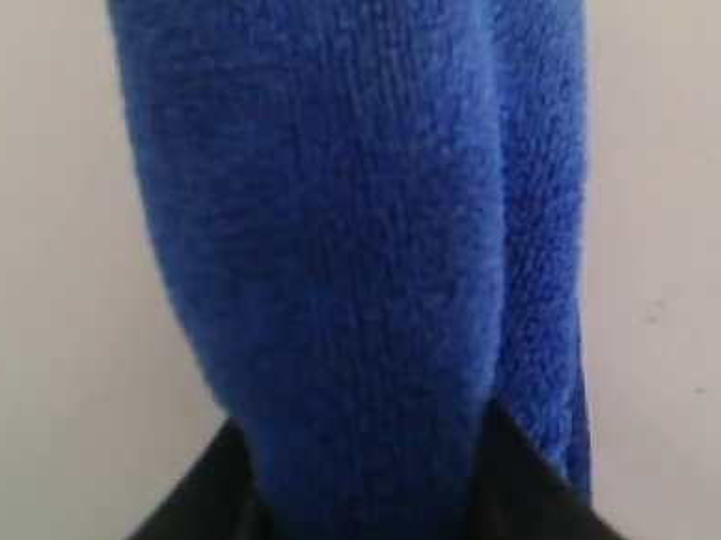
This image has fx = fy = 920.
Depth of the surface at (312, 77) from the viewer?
Roughly 81 millimetres from the viewpoint.

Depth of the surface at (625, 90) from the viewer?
Roughly 151 millimetres from the viewpoint.

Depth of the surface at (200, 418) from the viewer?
Roughly 151 millimetres from the viewpoint.

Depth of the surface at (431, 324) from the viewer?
Roughly 87 millimetres from the viewpoint.

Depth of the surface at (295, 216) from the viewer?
Roughly 83 millimetres from the viewpoint.

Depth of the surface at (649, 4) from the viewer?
Roughly 153 millimetres from the viewpoint.

